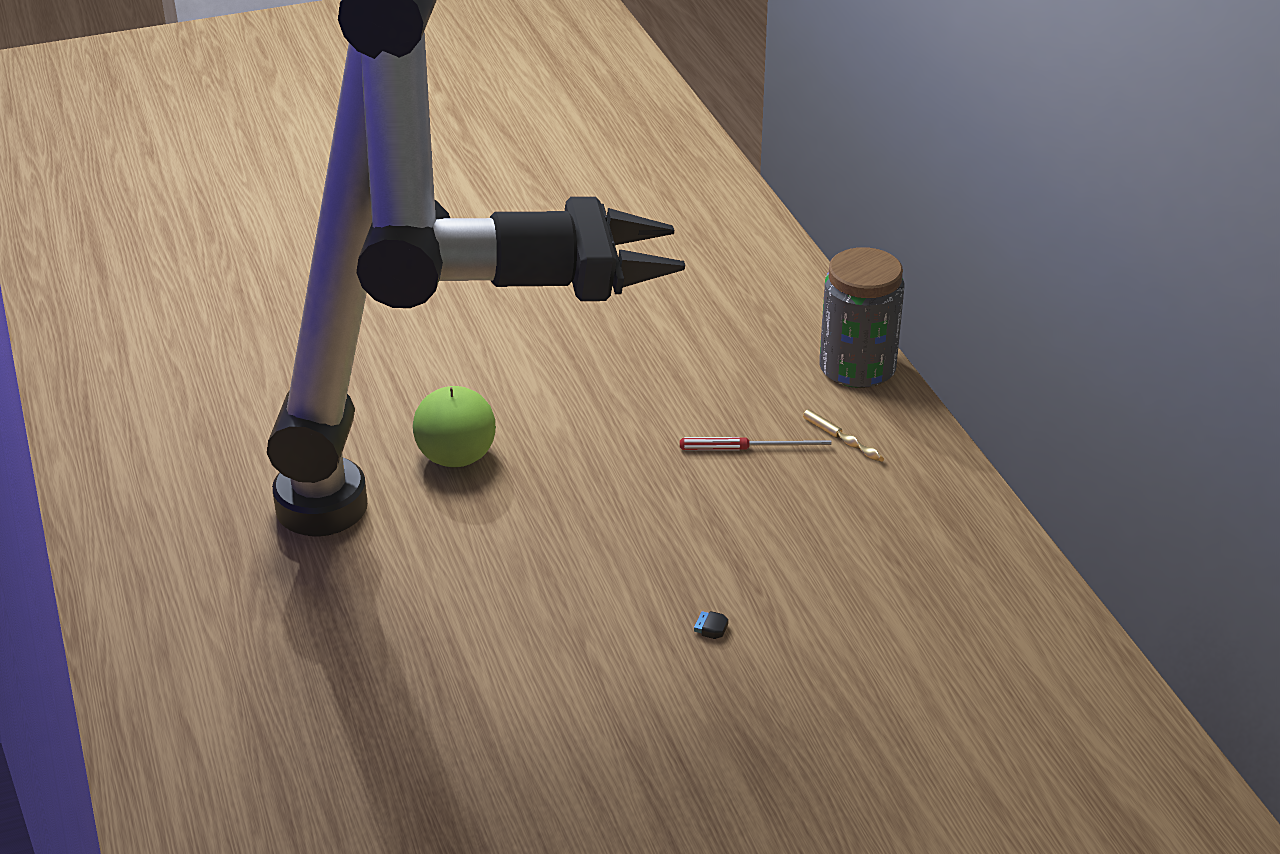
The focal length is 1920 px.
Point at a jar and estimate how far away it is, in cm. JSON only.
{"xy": [861, 317], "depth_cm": 190.6}
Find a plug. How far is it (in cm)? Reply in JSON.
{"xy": [711, 624], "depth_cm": 167.9}
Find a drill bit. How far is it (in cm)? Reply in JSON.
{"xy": [838, 433], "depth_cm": 189.4}
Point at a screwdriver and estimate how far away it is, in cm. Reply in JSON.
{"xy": [734, 443], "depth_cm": 187.9}
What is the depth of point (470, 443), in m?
1.826
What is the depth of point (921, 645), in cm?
167.3
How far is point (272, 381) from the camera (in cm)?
197.7
